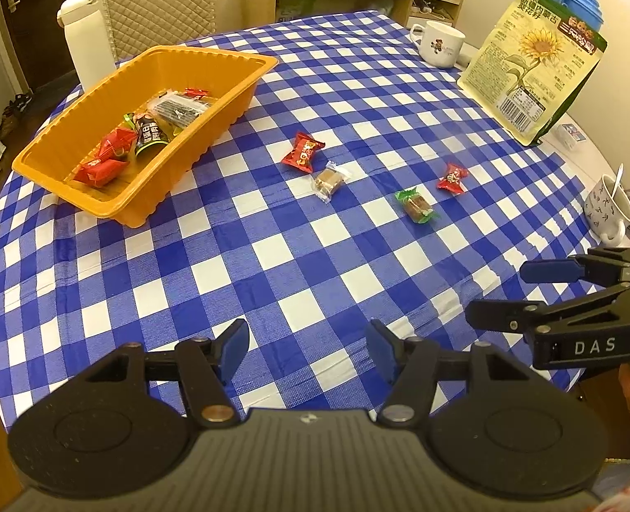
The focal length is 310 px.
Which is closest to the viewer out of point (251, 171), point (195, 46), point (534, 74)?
point (251, 171)

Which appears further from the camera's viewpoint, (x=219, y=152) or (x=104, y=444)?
(x=219, y=152)

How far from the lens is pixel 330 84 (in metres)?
0.401

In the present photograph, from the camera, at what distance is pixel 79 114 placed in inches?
10.29

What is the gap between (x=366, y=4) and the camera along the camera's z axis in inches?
42.51

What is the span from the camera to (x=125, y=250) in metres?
0.240

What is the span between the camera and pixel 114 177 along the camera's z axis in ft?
0.903

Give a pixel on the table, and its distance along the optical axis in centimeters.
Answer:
(275, 253), 25.4 centimeters

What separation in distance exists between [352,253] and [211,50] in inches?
12.56

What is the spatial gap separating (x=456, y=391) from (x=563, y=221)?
0.976 ft

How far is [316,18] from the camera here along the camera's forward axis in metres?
0.564

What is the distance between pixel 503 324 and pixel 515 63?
1.546 feet

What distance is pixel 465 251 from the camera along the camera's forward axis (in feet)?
0.901

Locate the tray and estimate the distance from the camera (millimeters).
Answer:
[234, 113], 314 millimeters

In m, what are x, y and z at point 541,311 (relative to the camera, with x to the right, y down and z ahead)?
(0.114, 0.028, 0.123)

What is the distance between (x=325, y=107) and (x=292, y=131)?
2.77 inches

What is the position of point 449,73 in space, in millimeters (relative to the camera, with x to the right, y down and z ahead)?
(266, -355, 485)

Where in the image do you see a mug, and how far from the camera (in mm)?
(440,45), 449 mm

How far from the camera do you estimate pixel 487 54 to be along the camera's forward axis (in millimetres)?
396

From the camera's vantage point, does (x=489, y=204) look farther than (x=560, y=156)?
No
